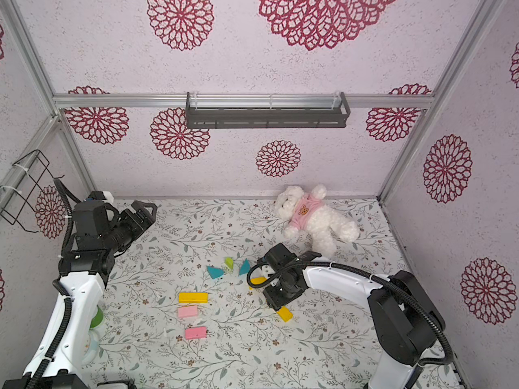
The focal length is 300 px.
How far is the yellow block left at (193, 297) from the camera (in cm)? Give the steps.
Opposite edges: (177, 297), (209, 297)
True span ≈ 10.1 cm
Span in the image = 209 − 177 = 32 px
Depth = focal length × true span / span in the image = 300 × 10.1 / 32 = 94.7 cm
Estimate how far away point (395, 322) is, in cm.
48.0
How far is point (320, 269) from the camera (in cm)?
63.4
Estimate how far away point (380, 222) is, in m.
1.161
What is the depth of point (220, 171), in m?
1.186
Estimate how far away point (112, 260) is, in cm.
60.4
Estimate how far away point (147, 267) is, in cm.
103.6
